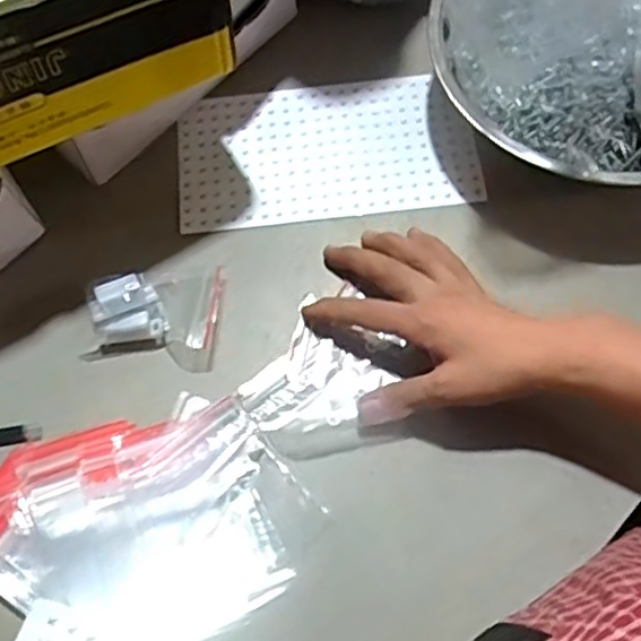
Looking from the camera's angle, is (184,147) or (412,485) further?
(184,147)

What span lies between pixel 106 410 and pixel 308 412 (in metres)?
0.135

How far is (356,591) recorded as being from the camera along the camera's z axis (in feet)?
1.476

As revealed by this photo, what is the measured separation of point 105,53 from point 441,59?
232mm

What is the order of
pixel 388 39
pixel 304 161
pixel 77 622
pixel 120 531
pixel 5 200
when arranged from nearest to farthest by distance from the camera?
pixel 77 622, pixel 120 531, pixel 5 200, pixel 304 161, pixel 388 39

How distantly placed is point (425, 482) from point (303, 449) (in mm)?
82

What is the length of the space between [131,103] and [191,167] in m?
0.117

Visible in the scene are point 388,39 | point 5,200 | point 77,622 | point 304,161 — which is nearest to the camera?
point 77,622

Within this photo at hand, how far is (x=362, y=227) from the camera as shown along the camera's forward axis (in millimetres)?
538

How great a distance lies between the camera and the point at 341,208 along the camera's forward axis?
21.40 inches

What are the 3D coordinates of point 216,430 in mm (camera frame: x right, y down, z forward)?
(-68, 72, 478)

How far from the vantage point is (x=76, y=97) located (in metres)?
0.428

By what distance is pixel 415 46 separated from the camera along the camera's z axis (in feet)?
1.932

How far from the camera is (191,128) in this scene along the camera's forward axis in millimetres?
581

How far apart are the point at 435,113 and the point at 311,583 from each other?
36.6cm

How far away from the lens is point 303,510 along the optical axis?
46.4 centimetres

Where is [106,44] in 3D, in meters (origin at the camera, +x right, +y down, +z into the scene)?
(-0.122, -0.158, 0.416)

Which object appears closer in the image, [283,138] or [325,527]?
[325,527]

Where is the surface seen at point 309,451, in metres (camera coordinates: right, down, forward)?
(-0.007, 0.086, 0.478)

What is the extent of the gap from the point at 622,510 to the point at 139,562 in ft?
0.978

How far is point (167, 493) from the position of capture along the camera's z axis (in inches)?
17.93

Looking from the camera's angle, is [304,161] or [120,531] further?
[304,161]

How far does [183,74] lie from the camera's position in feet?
1.498
